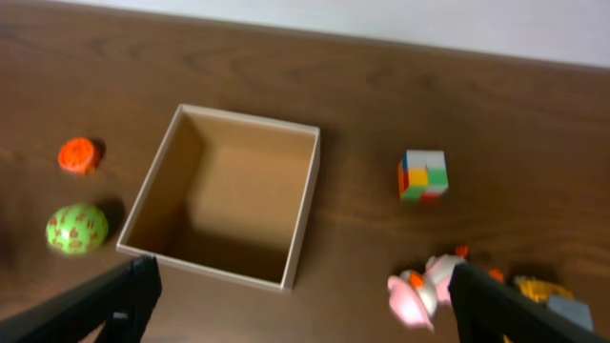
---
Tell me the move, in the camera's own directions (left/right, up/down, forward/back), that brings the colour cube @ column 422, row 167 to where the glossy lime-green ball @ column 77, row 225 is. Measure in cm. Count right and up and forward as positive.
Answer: [-43.3, -7.2, -2.2]
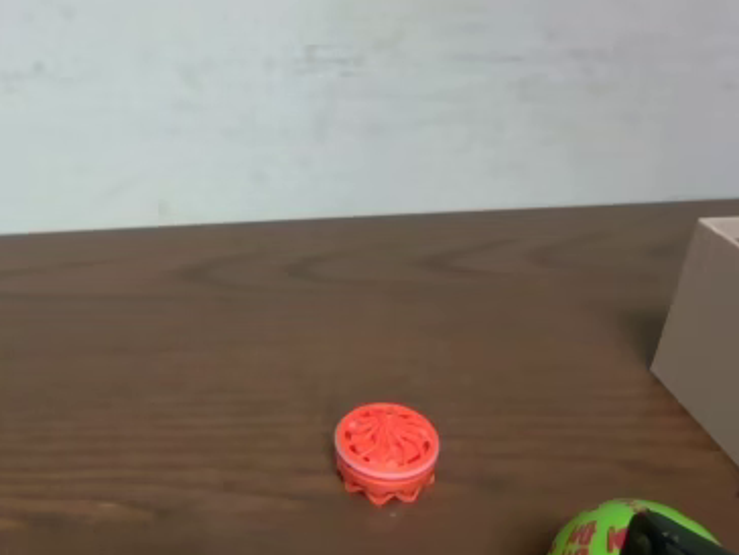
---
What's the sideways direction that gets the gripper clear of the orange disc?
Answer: left
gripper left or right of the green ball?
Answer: left
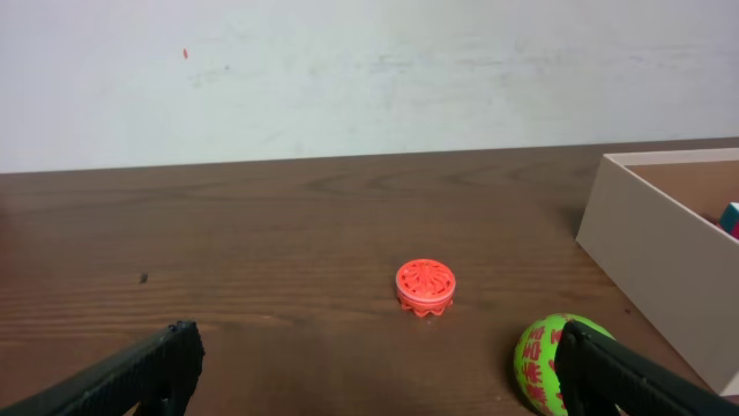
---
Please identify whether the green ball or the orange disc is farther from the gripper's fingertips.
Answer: orange disc
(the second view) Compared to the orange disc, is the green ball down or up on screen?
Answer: down
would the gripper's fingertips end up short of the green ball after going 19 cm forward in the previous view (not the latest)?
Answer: no
